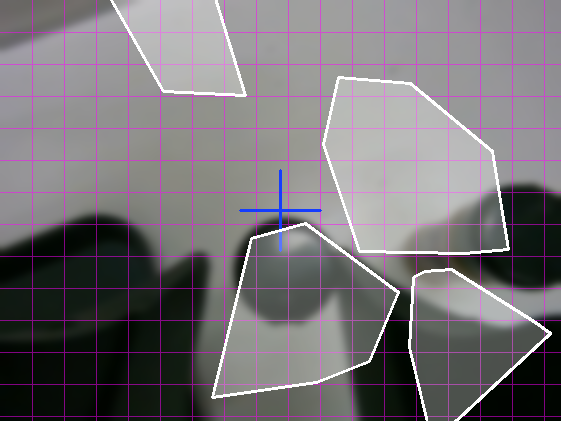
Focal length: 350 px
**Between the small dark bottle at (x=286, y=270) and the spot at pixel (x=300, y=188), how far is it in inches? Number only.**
4.9

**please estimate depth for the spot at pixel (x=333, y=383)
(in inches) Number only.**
8.7

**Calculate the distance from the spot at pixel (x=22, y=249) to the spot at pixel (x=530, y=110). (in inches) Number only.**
14.6

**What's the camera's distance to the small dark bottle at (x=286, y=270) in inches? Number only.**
5.2

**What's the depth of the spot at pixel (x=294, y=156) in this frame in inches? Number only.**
10.0

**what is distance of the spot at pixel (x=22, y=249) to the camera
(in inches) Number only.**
9.0

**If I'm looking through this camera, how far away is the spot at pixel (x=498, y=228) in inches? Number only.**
5.2

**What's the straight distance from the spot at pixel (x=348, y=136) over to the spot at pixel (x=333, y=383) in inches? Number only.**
6.7

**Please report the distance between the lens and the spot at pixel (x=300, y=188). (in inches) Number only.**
9.8

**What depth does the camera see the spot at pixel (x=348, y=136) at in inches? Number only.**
10.0

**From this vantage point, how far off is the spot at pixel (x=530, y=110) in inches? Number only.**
9.8

